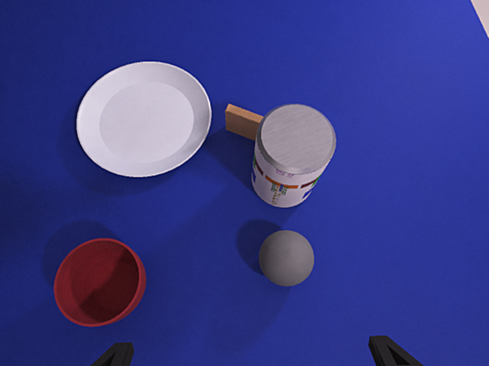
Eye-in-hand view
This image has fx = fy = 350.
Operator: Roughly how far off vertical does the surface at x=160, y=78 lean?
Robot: about 64°
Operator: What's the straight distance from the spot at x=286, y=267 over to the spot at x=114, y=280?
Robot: about 18.4 cm
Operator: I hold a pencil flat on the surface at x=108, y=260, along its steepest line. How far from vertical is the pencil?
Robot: about 28°
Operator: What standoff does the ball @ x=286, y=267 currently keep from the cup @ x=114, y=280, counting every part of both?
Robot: about 11.3 cm
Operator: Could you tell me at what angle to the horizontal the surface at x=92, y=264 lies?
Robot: about 69°
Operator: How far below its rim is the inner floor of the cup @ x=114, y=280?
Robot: about 5.4 cm
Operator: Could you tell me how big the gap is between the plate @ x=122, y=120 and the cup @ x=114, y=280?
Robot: about 8.4 cm
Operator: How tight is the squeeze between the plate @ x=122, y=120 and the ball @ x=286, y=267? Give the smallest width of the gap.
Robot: about 13.2 cm
